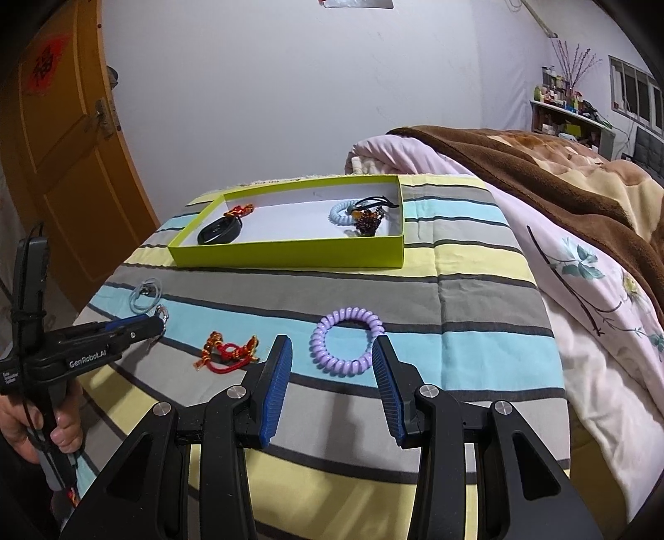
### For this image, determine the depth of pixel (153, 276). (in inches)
around 11.5 in

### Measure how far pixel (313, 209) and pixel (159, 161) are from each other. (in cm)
around 121.0 cm

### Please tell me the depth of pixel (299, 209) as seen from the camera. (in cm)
around 34.4 cm

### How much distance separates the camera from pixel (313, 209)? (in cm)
around 33.6 cm

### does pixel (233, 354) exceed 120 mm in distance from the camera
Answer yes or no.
yes

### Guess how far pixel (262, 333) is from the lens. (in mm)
around 195 mm

